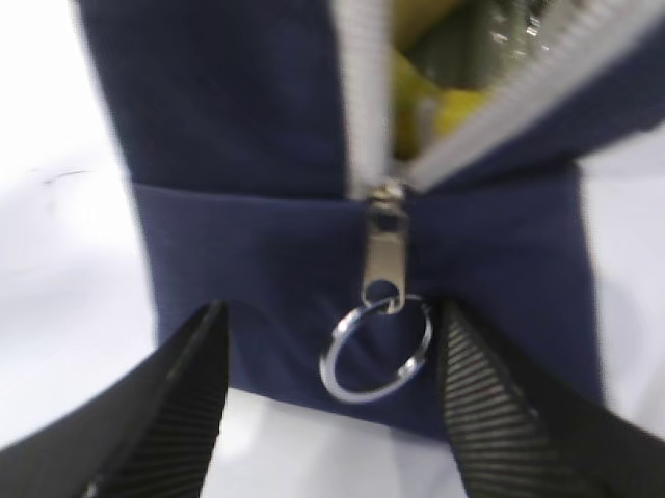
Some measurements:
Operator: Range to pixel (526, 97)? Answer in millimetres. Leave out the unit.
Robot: 74
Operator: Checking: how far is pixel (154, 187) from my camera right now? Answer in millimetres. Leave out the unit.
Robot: 103
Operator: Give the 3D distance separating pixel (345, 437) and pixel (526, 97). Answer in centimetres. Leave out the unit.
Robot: 12.7
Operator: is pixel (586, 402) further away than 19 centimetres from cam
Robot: No.
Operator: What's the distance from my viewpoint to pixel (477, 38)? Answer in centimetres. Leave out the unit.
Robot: 20.5
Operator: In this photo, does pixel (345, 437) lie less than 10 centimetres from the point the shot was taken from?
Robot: No.
